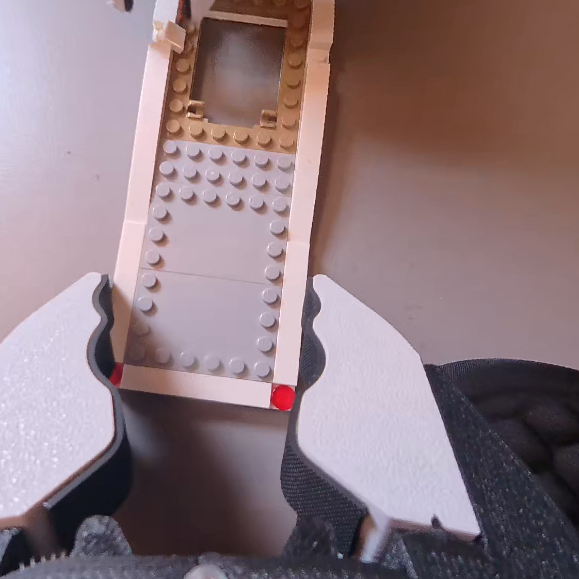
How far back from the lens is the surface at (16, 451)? approx. 6.2 cm
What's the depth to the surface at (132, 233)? approx. 13.6 cm
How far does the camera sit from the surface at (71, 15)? approx. 15.4 cm
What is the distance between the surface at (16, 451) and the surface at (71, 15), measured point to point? approx. 16.8 cm
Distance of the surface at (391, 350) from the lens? approx. 10.1 cm
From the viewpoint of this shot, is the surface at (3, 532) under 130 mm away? yep
